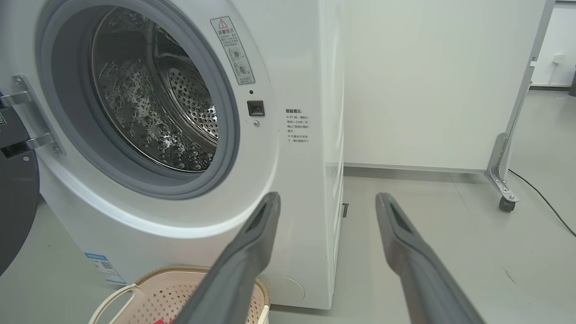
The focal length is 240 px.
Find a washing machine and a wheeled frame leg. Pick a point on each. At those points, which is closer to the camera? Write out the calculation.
Washing machine: at (173, 94), depth ≈ 67.8 cm
Wheeled frame leg: at (509, 199), depth ≈ 77.6 cm
Compare the depths: 67.8 < 77.6
Answer: washing machine
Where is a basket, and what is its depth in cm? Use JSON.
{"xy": [162, 291], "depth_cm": 47.9}
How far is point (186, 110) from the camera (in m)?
0.700
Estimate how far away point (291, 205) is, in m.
0.367
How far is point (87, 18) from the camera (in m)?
0.319
